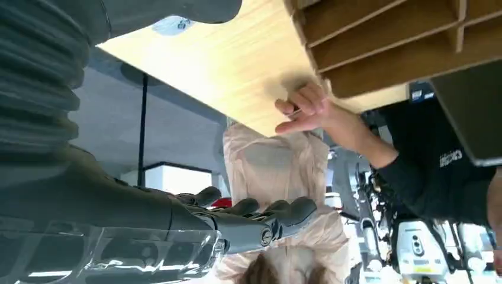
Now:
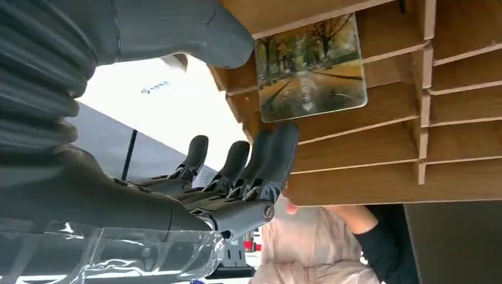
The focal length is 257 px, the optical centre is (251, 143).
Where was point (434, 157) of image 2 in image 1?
[475, 10]
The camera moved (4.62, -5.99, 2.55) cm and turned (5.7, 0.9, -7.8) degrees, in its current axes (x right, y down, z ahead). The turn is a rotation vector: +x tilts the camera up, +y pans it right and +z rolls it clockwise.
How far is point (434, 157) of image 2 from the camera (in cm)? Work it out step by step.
In image 1: (475, 10)
Lens distortion: small
Without the rotation = (475, 10) rotated by (-5.7, -0.9, 7.8) degrees = (473, 71)
Disparity in y = 71 - 157 = -86 px
Pixels from centre = 71 - 143 = -72 px
Depth = (focal length × move down - pixels from centre × move ahead) / disparity = (257 × (-5.99) - (-72) × 2.55) / (-86) = (-1539.43 - (-183.6)) / (-86) = -1355.83 / (-86) = 15.8 cm
